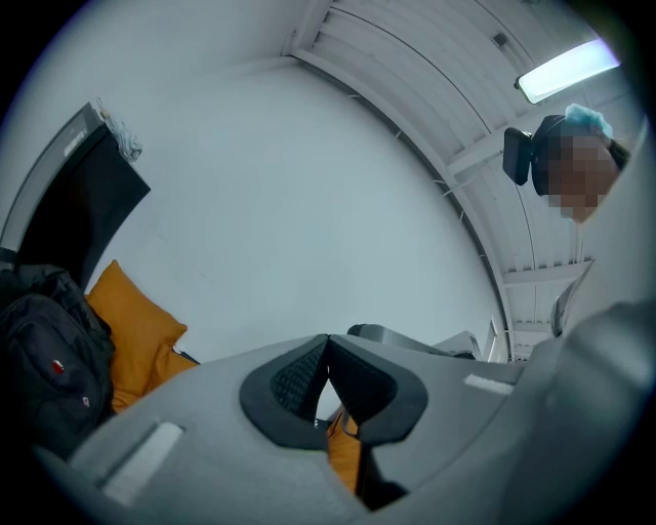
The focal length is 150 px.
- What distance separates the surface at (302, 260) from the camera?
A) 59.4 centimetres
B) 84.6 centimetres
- B
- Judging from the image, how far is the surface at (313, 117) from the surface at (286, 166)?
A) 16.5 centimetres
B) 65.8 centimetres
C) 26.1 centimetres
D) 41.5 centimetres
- B
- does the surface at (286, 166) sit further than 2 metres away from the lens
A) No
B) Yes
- A
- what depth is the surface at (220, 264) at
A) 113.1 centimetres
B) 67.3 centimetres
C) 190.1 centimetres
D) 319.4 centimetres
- B
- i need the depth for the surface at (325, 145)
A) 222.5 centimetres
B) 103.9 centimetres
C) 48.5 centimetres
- B
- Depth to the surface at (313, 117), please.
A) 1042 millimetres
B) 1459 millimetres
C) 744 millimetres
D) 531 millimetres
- A
